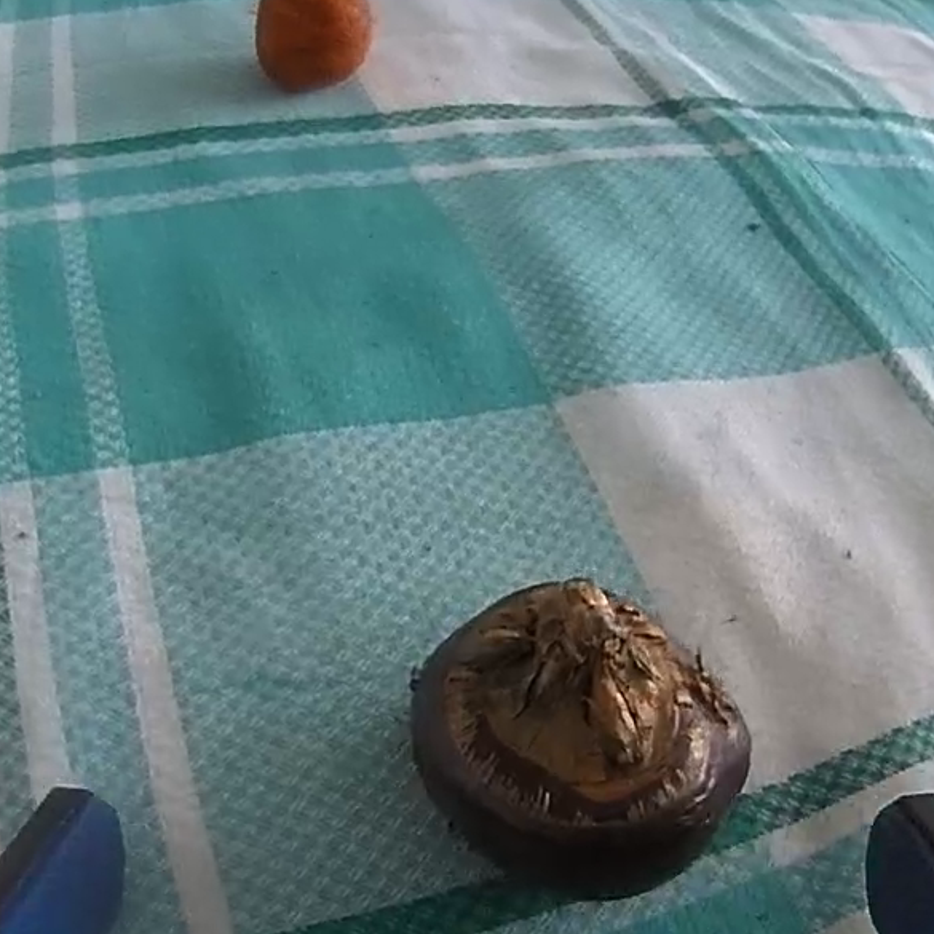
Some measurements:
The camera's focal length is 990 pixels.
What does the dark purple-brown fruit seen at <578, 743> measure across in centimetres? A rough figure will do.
About 4 centimeters
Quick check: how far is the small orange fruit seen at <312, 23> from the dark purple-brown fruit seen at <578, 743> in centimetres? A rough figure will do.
About 18 centimeters
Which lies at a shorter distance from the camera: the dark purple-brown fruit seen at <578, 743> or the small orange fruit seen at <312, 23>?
The dark purple-brown fruit
